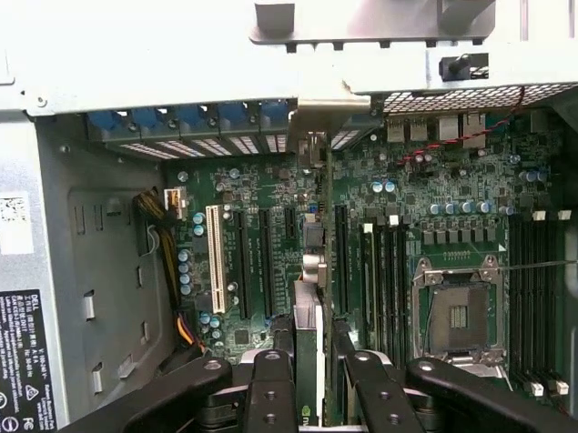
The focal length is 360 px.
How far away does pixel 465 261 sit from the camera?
11.64 inches

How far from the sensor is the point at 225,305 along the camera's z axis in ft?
0.930

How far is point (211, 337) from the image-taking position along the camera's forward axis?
0.970 ft

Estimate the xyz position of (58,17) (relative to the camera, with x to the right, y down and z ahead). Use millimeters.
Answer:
(-191, -165, 295)

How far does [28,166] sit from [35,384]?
0.093m

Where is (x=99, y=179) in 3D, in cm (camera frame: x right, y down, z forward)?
(-10.3, -2.0, 19.3)

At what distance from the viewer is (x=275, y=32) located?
0.971ft

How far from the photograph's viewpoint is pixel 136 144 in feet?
0.640

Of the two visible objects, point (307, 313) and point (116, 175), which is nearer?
point (307, 313)

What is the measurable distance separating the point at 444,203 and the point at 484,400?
0.231 m

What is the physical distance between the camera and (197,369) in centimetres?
9.6

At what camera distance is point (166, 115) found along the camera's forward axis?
178mm

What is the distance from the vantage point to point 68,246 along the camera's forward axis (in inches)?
6.40

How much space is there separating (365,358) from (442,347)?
0.753 ft

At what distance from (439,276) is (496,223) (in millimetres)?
65

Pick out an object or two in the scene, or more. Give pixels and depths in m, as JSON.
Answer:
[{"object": "motherboard", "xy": [425, 194], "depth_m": 0.292}, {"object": "gpu", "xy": [307, 335], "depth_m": 0.132}]

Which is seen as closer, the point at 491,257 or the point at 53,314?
the point at 53,314

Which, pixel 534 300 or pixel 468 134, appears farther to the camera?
pixel 534 300
